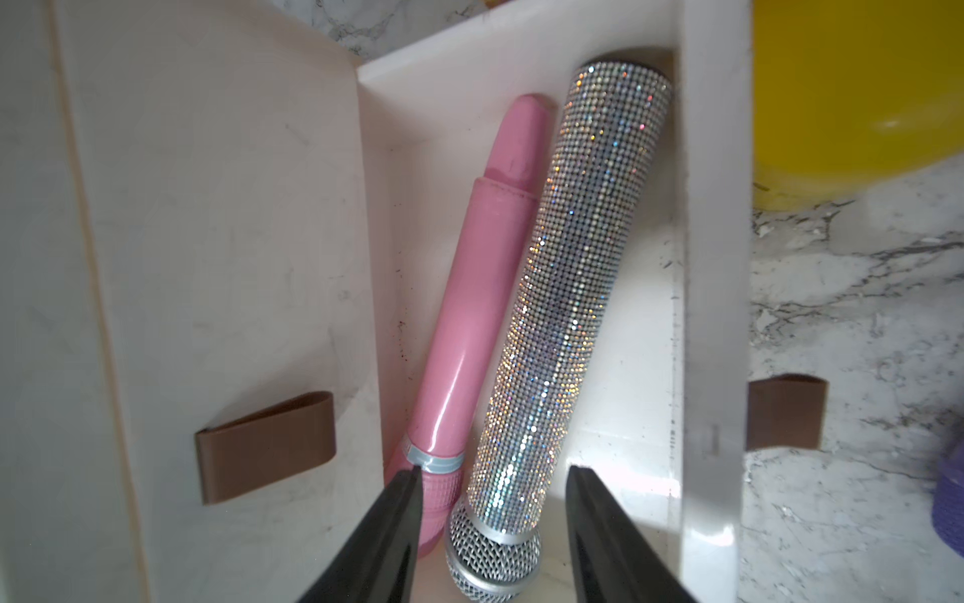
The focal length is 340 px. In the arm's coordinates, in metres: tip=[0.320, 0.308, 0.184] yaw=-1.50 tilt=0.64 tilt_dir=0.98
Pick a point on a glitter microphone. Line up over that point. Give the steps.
Glitter microphone: pixel (617, 103)
Going straight down, the gripper lands at: (554, 415)
Gap right in the picture ≈ 0.022 m
Gap up in the picture ≈ 0.114 m
Picture right, in the arm's axes = (cos(yaw), sin(yaw)) = (cos(-1.50), sin(-1.50)) = (0.071, -0.997)
Picture up, in the arm's axes = (-sin(yaw), cos(yaw)) = (0.997, 0.071)
Move = gap right * picture right + gap up * picture up = 0.022 * (0.071, -0.997) + 0.114 * (0.997, 0.071) = (0.115, -0.014) m
New position = tip + move = (0.320, 0.308) + (0.115, -0.014) = (0.435, 0.294) m
Length of the move = sqrt(0.115^2 + (-0.014)^2) = 0.116 m
Lined up to begin with (within 0.02 m)? 0.116 >= 0.02, so no
